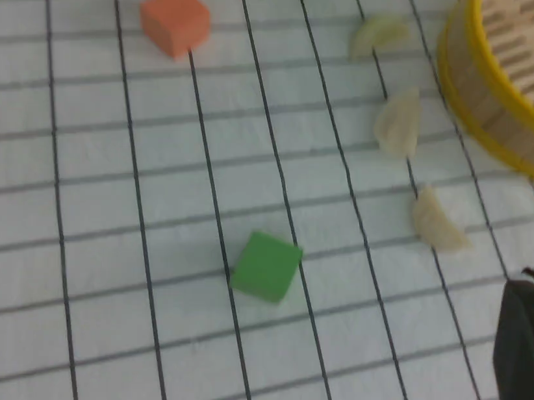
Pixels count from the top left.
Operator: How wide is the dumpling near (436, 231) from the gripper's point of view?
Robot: Approximately 26 millimeters.
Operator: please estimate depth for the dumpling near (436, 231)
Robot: 434 millimeters, roughly.
